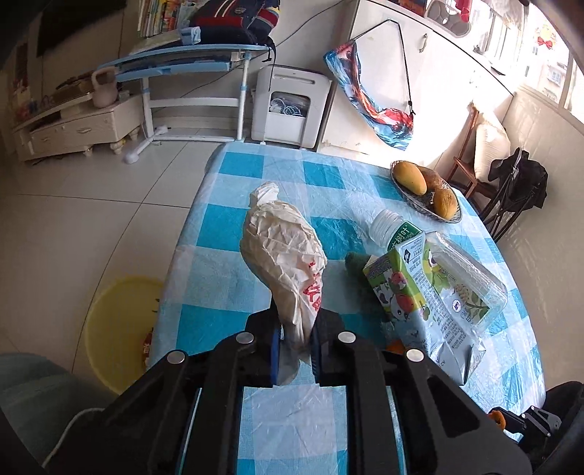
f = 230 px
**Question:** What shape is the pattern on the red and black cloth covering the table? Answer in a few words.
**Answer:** Checks, but it's blue and white

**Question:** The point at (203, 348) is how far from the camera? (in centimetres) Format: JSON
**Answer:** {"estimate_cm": 13.6}

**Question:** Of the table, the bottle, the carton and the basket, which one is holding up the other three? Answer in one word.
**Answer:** Table

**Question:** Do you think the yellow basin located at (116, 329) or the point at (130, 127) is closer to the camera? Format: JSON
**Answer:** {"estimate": "yellow basin located at (116, 329)"}

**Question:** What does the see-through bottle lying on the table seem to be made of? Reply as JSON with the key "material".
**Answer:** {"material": "clear plastic"}

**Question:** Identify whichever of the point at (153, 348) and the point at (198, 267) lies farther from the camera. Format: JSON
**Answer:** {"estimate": "point at (198, 267)"}

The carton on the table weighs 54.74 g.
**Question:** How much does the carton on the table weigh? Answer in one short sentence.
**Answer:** The carton weighs 54.74 g.

